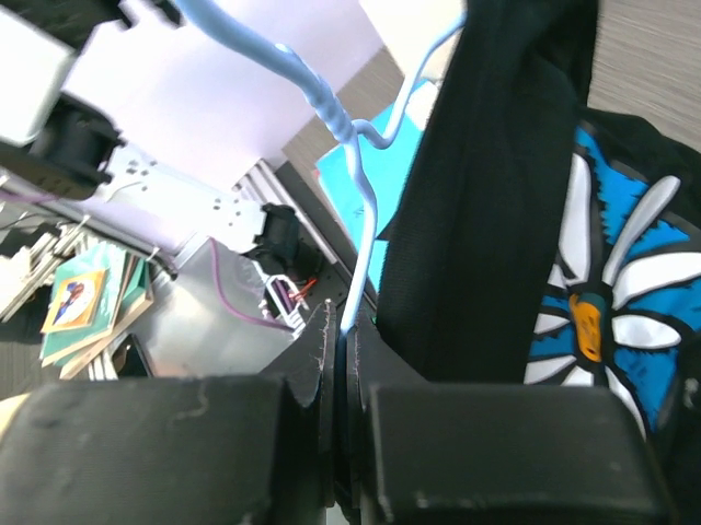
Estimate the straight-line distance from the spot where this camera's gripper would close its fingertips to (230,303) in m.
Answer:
0.671

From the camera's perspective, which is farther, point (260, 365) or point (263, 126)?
point (263, 126)

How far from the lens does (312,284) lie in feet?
2.261

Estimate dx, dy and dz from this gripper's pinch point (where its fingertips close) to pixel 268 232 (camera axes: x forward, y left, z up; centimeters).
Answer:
(43.5, 11.0, 5.8)

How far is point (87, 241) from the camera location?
3.739 feet

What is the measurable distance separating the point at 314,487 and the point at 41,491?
43mm

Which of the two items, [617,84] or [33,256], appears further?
[33,256]

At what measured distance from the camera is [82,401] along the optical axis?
3.3 cm

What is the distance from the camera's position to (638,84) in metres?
0.548

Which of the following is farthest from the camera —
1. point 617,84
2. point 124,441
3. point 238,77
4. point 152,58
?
point 238,77

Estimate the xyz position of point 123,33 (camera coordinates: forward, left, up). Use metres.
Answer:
(0.637, 0.343, 0.344)

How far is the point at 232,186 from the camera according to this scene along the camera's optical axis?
2.981 ft

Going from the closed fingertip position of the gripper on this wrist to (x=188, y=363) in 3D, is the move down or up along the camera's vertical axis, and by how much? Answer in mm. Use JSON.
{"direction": "down", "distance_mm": 167}

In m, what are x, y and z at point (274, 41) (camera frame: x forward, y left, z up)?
(0.749, 0.136, 0.389)

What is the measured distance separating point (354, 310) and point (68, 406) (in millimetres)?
100

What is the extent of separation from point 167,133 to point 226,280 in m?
0.285

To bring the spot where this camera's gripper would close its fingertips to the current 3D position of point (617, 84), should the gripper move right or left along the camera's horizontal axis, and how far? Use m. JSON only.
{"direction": "right", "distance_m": 0.354}

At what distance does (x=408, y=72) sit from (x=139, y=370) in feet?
2.408

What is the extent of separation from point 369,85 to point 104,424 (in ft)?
2.823

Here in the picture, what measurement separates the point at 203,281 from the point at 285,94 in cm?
39.8

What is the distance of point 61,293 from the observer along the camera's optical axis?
3.297 feet

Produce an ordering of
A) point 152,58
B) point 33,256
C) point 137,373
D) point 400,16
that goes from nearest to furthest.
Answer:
point 400,16
point 152,58
point 137,373
point 33,256

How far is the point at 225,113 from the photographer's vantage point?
2.598 ft

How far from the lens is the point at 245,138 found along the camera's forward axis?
84.5cm

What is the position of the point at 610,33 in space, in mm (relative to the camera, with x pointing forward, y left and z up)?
(595, -363, 322)

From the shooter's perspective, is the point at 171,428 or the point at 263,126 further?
the point at 263,126

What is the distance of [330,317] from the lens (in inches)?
4.91
